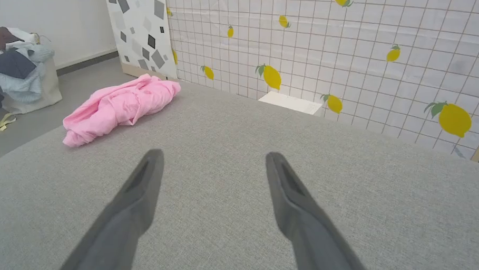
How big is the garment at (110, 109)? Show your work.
Physical size ~ 23.2 cm
Opposite edges: (65, 127), (177, 83)
Size in pixels = sqrt((177 - 65)**2 + (127 - 83)**2) = 120 px
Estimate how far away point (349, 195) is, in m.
0.309
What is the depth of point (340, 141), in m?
0.404
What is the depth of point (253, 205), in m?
0.307
